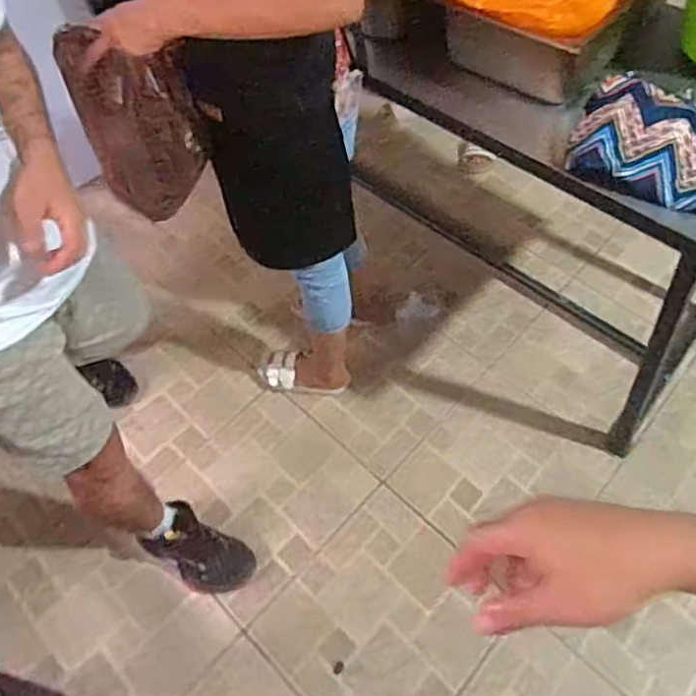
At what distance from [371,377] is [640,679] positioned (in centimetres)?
84.4

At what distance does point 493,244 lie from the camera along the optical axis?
1814mm

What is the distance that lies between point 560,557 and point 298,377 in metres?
1.31

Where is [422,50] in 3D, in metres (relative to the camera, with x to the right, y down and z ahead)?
(0.137, -0.567, 1.179)

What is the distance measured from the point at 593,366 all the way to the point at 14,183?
1301mm

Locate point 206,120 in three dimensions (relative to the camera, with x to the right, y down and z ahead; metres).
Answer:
(-0.226, -0.369, 1.061)

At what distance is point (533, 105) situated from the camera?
3.609 ft

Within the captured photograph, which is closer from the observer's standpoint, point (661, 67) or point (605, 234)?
point (661, 67)

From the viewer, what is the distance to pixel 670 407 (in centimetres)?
150.4

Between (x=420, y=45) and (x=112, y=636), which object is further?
(x=112, y=636)

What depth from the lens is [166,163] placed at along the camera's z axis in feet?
3.35

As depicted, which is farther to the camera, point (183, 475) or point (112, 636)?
point (183, 475)

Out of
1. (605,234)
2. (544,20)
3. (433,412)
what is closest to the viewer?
(544,20)

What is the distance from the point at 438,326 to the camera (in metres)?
1.76

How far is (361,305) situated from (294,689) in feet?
2.70

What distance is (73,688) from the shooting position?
1.39 metres

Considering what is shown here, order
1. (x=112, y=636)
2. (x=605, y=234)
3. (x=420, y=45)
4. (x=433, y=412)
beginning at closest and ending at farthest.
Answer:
(x=420, y=45), (x=112, y=636), (x=433, y=412), (x=605, y=234)

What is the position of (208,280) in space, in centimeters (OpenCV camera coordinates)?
(-37.8, -19.6, 190.3)

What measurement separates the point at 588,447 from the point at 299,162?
938 mm

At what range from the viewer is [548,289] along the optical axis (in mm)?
1750

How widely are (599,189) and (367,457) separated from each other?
89.0 centimetres

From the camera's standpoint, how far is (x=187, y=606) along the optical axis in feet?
4.84

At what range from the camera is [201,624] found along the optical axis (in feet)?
4.81
